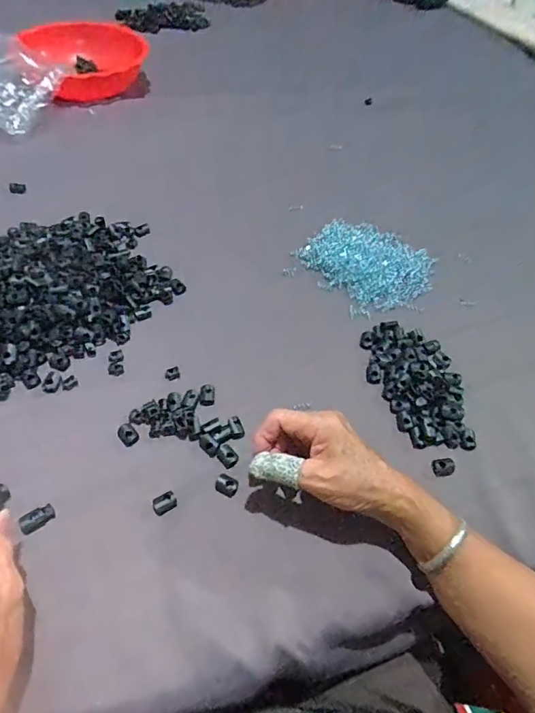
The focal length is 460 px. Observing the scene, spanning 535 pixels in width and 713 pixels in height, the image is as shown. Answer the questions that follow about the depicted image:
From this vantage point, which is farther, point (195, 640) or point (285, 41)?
point (285, 41)

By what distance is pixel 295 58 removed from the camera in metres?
1.074

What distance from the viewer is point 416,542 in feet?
1.223

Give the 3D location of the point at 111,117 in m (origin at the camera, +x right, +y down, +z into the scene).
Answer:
(-0.265, -0.406, 0.782)

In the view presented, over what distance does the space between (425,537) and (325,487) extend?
90 millimetres

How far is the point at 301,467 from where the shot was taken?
1.207 feet

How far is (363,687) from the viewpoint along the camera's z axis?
0.422m

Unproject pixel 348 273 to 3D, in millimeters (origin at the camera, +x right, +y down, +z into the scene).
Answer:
(106, -109, 601)

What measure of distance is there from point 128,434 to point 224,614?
0.608ft

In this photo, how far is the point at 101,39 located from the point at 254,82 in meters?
0.314

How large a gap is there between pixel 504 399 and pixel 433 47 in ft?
2.927

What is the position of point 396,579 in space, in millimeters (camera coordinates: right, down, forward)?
(111, 192, 396)

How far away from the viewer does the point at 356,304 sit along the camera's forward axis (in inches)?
22.95

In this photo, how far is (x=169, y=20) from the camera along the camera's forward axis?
1150 millimetres

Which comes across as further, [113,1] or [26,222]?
[113,1]

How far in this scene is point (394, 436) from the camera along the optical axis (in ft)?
1.586

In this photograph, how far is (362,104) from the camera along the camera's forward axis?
91.9 cm

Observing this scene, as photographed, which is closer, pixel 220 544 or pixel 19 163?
pixel 220 544

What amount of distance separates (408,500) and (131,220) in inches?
20.27

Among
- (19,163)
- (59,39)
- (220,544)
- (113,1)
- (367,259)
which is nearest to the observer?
(220,544)

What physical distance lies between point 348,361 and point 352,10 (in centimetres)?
120.0

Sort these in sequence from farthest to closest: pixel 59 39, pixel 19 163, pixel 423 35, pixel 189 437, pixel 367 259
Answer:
pixel 423 35
pixel 59 39
pixel 19 163
pixel 367 259
pixel 189 437

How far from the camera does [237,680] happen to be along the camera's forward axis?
347 mm
